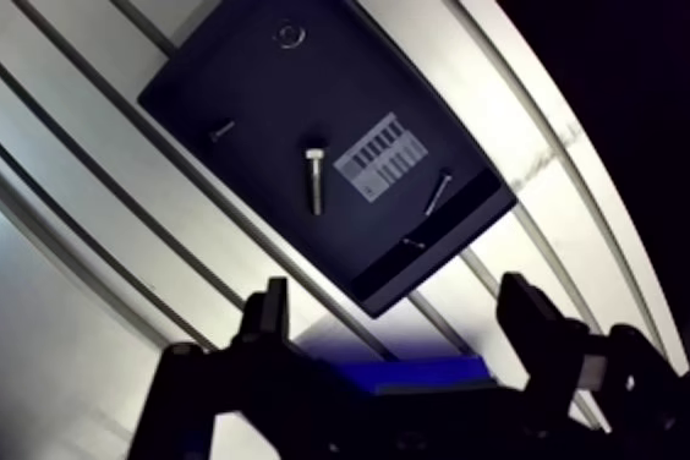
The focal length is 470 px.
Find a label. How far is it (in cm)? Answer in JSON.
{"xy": [381, 157], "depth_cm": 29.2}
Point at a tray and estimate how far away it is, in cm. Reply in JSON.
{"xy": [251, 75], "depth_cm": 27.3}
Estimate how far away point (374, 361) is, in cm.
36.6
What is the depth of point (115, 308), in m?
0.345
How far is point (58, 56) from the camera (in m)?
0.273
